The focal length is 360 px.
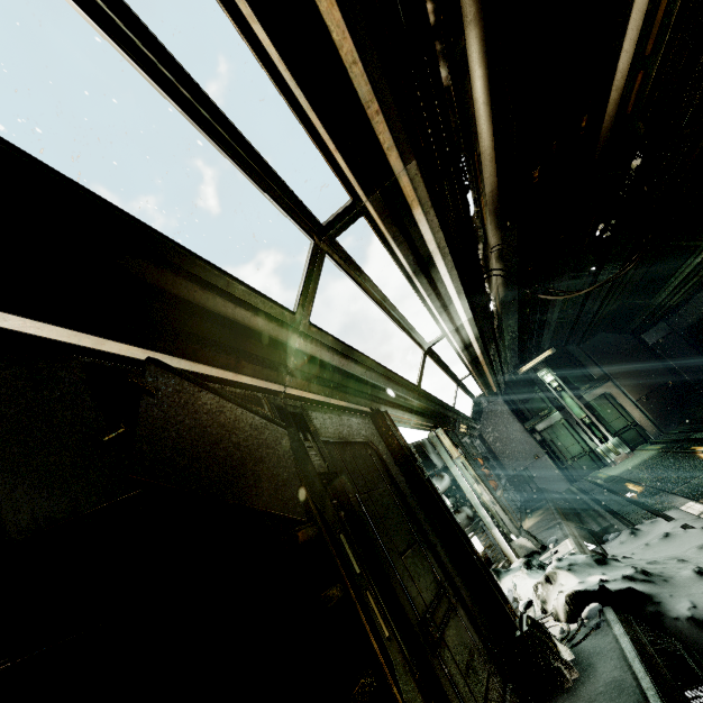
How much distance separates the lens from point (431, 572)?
2.96 metres

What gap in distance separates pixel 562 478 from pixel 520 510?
147 inches

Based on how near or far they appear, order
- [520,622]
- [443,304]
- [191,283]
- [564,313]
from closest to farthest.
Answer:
[191,283]
[520,622]
[443,304]
[564,313]

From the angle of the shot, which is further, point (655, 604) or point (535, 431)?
point (535, 431)

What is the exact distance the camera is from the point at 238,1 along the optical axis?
4.92ft

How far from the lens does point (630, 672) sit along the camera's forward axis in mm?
2585

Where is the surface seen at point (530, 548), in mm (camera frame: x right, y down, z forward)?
(3139, 3463, 6340)

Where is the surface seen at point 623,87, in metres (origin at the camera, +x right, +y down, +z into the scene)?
(3.14, -3.05, 4.16)

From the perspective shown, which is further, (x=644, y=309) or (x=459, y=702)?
(x=644, y=309)

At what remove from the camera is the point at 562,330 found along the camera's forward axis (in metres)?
13.1

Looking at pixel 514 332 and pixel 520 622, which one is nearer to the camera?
pixel 520 622

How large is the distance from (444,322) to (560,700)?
4.12 m

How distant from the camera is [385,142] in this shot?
7.88ft

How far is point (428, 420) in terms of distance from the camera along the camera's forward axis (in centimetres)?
680

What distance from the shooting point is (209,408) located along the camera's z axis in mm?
1800

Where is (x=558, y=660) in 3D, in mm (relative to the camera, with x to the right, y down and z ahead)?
(1668, 2495, 2915)

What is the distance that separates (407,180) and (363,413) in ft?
7.80

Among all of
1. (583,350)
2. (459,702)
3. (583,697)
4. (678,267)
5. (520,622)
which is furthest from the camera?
(583,350)

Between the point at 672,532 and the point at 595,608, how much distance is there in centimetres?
281

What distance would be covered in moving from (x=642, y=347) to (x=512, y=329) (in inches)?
257

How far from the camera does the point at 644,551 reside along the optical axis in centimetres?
511

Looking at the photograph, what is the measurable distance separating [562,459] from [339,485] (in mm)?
14323

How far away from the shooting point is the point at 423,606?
250 centimetres
